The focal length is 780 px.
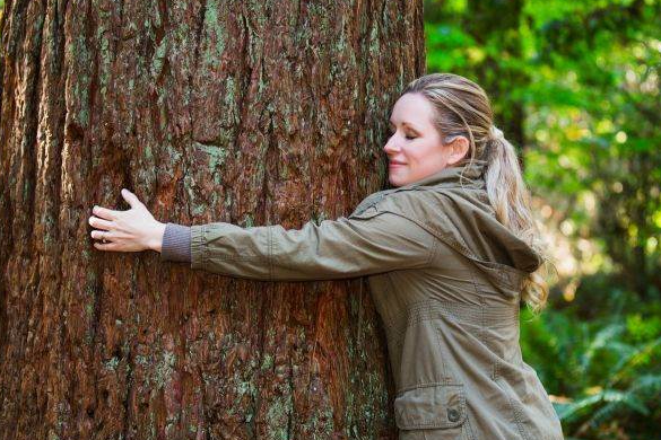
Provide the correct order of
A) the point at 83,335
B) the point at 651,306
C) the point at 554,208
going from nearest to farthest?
the point at 83,335, the point at 651,306, the point at 554,208

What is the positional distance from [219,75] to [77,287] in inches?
32.7

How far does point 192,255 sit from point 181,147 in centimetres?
36

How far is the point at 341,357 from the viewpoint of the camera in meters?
2.66

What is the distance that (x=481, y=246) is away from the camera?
2.70m

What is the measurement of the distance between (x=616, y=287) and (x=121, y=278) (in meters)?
10.6

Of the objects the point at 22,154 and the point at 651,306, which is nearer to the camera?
the point at 22,154

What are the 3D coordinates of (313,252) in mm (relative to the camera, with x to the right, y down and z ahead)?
(-53, 101, 2454)

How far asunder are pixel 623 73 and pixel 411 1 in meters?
8.54

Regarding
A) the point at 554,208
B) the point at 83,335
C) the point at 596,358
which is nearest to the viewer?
the point at 83,335

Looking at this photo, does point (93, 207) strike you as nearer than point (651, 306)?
Yes

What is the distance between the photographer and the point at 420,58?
10.1ft

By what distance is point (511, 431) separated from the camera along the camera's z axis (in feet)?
8.42

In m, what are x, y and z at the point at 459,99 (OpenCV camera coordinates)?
(0.47, -0.44, 2.86)

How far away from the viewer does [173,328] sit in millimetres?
2504

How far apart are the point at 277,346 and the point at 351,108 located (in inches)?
33.7

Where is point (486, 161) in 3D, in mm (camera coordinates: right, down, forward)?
(574, -214, 2885)

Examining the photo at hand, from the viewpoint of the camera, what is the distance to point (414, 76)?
2997 mm

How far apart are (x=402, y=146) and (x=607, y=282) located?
34.1 ft

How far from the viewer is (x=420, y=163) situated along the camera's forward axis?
2.79 meters

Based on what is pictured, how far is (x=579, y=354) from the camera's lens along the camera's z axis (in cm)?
735

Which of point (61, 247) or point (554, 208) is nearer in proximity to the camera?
point (61, 247)

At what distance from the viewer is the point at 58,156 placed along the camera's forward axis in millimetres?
2613
